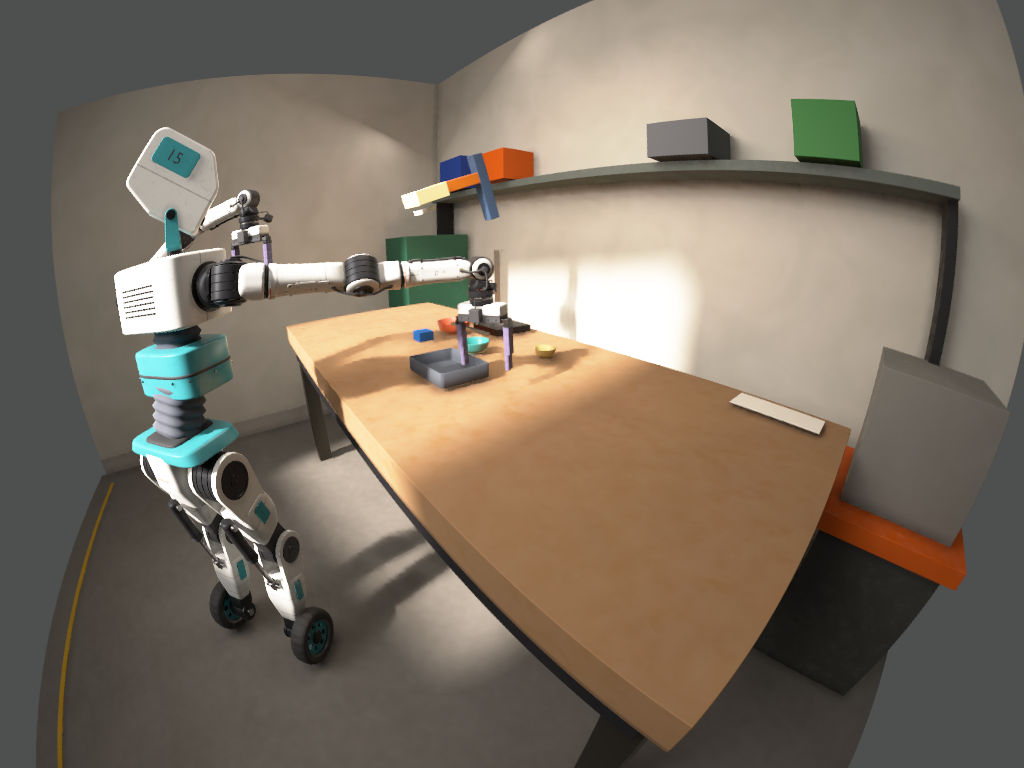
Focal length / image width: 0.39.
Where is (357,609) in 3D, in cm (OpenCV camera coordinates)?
(-58.9, 85.9, 126.6)

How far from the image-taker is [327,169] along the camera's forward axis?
2359 mm

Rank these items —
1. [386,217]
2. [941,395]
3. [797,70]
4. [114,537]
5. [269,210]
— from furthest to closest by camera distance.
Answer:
[386,217] > [269,210] > [114,537] > [797,70] > [941,395]

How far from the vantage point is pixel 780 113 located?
98.0 cm

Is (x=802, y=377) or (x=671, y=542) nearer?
(x=671, y=542)

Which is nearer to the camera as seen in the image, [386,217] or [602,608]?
[602,608]

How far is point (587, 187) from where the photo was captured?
1810 millimetres

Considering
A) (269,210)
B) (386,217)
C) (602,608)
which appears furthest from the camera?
(386,217)

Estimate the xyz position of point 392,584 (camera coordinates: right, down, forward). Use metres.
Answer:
(-0.480, 0.805, 1.407)

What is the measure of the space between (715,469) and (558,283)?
5.356 feet

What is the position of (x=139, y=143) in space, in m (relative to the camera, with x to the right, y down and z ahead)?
(-2.442, -1.576, 1.419)

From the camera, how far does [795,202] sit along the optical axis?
3.499 ft

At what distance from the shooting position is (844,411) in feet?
3.574

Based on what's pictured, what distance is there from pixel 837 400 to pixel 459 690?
1.632 meters

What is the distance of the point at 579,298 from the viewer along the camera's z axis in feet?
6.721

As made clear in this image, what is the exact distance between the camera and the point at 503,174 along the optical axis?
6.378ft

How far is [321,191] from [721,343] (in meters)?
2.697

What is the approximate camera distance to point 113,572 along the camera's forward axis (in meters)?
1.083

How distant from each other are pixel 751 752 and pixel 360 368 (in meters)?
1.780

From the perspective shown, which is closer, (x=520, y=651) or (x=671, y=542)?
(x=671, y=542)

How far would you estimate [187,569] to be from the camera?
126.6 centimetres

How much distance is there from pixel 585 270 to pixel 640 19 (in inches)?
53.55

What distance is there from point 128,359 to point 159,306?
219.9 centimetres
